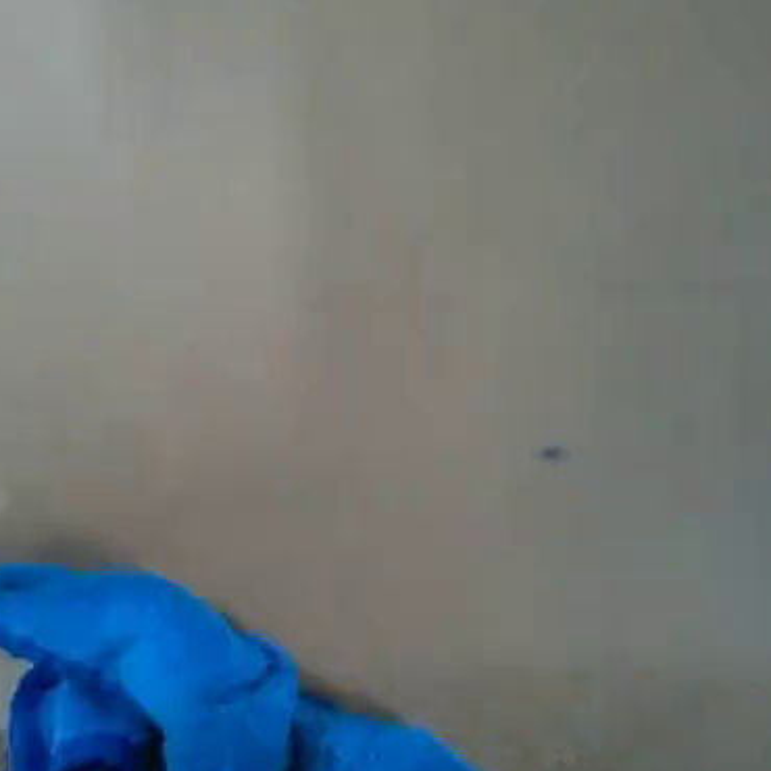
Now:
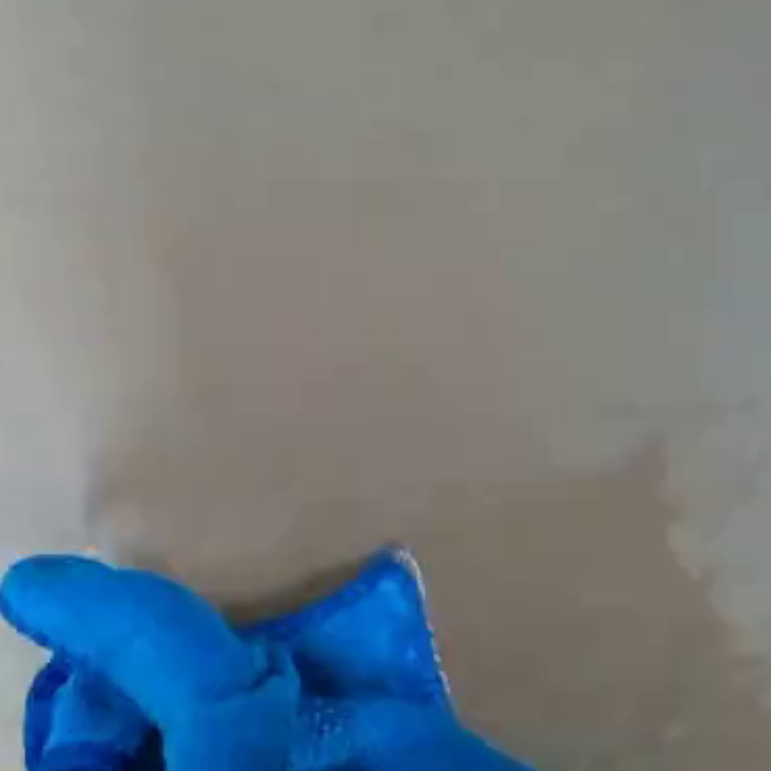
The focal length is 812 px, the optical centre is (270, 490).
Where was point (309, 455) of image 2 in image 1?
out of view
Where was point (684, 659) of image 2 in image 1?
out of view
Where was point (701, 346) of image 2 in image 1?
out of view
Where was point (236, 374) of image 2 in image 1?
out of view
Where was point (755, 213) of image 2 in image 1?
out of view
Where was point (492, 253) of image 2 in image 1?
out of view
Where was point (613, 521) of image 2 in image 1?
out of view
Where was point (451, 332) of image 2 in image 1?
out of view
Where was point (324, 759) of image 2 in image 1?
moved
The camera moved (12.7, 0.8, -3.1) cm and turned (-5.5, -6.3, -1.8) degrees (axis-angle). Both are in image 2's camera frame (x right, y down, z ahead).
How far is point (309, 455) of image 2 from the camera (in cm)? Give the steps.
Same point in image 1: out of view, so can't triangulate
Depth by eye: about 17.4 cm
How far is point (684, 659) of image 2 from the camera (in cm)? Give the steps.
Same point in image 1: out of view, so can't triangulate
Depth by eye: about 18.0 cm
